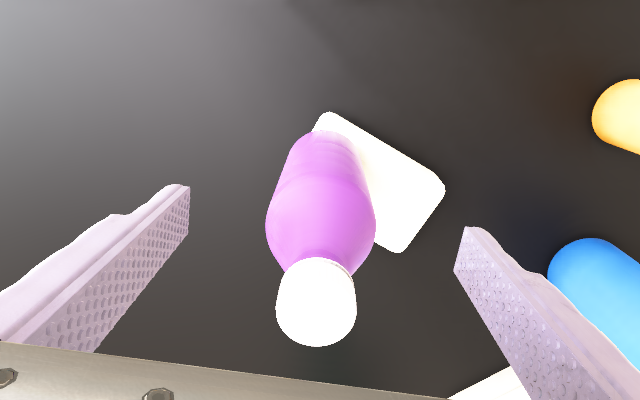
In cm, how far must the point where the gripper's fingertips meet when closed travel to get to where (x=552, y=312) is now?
10.3

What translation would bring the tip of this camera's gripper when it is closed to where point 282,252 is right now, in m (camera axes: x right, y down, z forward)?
(-0.021, 0.011, 0.006)

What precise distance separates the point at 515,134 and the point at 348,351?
296 mm

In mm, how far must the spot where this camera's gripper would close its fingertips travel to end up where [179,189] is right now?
69

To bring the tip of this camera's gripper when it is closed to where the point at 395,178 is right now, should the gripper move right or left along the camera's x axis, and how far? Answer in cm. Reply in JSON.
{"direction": "right", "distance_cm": 6.3}

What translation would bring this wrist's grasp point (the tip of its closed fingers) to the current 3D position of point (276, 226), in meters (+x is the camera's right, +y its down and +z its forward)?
(-0.025, 0.000, 0.020)

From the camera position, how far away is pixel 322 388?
0.244 ft

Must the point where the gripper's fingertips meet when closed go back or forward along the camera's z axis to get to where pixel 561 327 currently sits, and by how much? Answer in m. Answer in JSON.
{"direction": "back", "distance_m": 0.080}

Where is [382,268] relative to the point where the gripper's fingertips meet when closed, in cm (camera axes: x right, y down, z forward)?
(6.4, 5.9, 25.9)

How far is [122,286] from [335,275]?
3.01 inches

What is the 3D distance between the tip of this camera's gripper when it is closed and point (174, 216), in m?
0.069

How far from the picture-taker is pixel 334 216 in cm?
21.5

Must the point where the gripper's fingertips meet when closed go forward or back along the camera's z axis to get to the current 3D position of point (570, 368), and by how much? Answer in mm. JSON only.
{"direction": "back", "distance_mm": 93}

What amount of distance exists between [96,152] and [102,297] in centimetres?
35.2

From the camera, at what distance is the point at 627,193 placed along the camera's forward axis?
432 mm

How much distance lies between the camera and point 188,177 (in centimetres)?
43.7

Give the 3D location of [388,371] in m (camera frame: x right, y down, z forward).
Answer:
(0.080, 0.201, 0.513)

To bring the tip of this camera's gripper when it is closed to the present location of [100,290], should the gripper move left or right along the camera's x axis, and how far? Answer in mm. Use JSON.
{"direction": "left", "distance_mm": 63}

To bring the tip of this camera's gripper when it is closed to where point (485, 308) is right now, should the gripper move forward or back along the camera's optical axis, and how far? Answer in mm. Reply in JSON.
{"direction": "back", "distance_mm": 36}

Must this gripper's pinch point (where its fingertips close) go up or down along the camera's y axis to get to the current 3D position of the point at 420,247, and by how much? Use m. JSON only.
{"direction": "down", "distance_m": 0.036}
